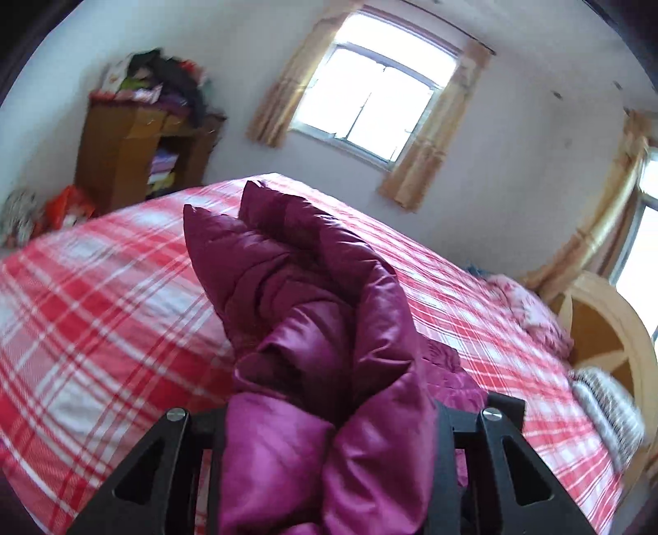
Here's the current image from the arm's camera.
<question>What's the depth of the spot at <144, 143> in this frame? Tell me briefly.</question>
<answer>About 1012 mm.</answer>
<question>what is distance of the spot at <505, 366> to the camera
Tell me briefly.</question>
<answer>About 513 mm from the camera.</answer>
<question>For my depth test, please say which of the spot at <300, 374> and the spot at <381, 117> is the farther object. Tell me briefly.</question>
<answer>the spot at <381, 117></answer>
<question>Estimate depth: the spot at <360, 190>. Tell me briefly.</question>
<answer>The depth is 2057 mm.</answer>
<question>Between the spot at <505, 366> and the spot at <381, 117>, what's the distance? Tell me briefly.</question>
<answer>~2106 mm</answer>
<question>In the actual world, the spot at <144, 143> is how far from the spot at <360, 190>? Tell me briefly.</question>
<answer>It's about 1705 mm.</answer>
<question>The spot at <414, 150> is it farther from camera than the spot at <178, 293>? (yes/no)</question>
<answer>Yes.</answer>
